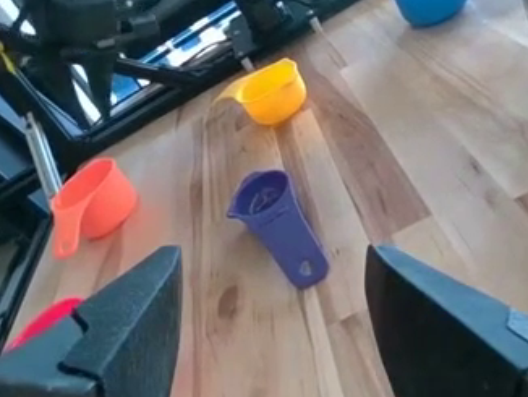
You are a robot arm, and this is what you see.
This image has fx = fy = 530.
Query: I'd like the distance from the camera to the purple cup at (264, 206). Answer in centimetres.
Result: Depth: 43.7cm.
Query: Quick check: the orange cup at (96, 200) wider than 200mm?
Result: nope
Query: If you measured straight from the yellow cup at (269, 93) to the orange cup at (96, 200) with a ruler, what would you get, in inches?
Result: ~8.5in
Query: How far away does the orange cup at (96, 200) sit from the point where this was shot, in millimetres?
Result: About 560mm.
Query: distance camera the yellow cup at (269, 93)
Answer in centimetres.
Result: Roughly 53.4cm from the viewpoint.
